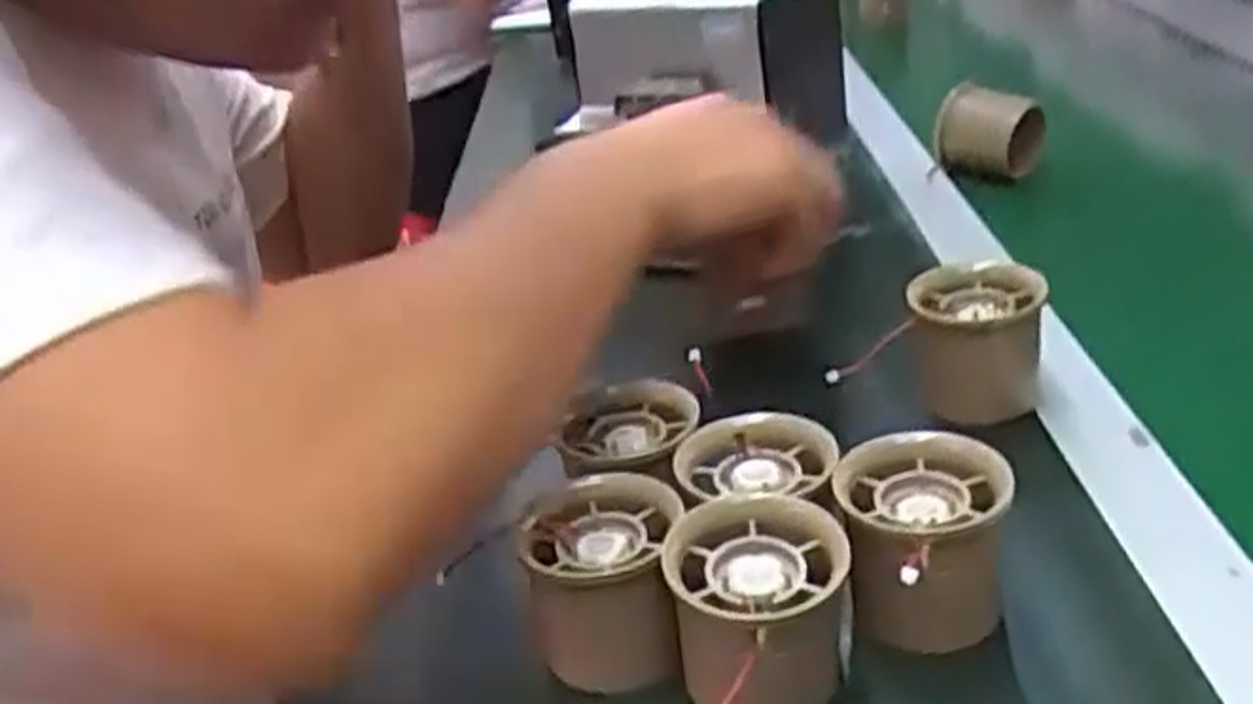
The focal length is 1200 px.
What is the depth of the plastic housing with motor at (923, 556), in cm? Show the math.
Endpoints: (926, 430), (926, 654)
Physical size: about 7.3 cm
Size in the image = 654 - 430 = 224 px
Distance = focal length * physical size / size in the image = 1200 * 7.3 / 224 = 39.1 cm
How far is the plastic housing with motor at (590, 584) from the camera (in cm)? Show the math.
Endpoints: (604, 472), (604, 695)
Physical size: about 7.5 cm
Size in the image = 695 - 472 = 223 px
Distance = focal length * physical size / size in the image = 1200 * 7.5 / 223 = 40.4 cm
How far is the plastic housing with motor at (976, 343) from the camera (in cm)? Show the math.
Endpoints: (976, 261), (976, 426)
Physical size: about 6.9 cm
Size in the image = 426 - 261 = 165 px
Distance = focal length * physical size / size in the image = 1200 * 6.9 / 165 = 50.2 cm
